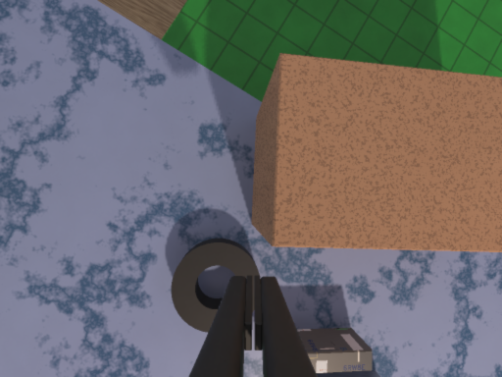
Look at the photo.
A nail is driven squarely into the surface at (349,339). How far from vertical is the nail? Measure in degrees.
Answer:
90
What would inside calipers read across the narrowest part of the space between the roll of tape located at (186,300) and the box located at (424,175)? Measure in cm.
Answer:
1.9
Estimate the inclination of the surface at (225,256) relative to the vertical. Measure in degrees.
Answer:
90
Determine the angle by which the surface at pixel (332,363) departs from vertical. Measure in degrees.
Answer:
90
